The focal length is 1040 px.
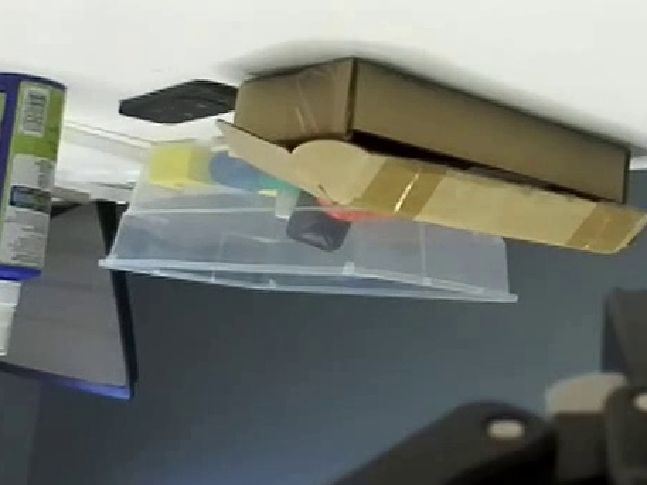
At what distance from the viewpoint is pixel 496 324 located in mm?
1991

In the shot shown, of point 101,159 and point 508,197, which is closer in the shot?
point 508,197

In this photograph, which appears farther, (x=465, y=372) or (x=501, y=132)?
(x=465, y=372)

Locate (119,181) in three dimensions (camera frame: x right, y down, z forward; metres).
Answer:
(-0.214, -0.065, 1.147)

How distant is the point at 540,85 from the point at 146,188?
44.5cm

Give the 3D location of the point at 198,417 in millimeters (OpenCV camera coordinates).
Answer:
(-299, 431, 2615)

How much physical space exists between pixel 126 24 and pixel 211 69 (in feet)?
0.28

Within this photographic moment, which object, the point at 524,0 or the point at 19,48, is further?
the point at 19,48

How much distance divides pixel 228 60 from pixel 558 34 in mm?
218

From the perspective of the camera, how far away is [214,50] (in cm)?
61.7

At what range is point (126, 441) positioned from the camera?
2.82 m

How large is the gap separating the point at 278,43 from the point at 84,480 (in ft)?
8.38

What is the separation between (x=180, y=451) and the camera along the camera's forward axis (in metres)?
2.65

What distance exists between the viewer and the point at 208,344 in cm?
262.4

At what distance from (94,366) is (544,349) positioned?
815 millimetres

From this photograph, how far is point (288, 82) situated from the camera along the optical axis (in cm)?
63.0

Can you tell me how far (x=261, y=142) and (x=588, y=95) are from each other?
19.5cm

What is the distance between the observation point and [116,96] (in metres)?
0.77

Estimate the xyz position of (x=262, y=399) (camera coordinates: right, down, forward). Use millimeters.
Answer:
(-136, 366, 2456)

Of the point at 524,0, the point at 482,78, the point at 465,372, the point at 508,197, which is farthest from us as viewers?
the point at 465,372

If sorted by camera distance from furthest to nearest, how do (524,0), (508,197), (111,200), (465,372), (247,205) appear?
(465,372) → (111,200) → (247,205) → (508,197) → (524,0)

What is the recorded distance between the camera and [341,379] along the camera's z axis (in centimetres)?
227.2

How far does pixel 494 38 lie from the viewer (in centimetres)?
51.8
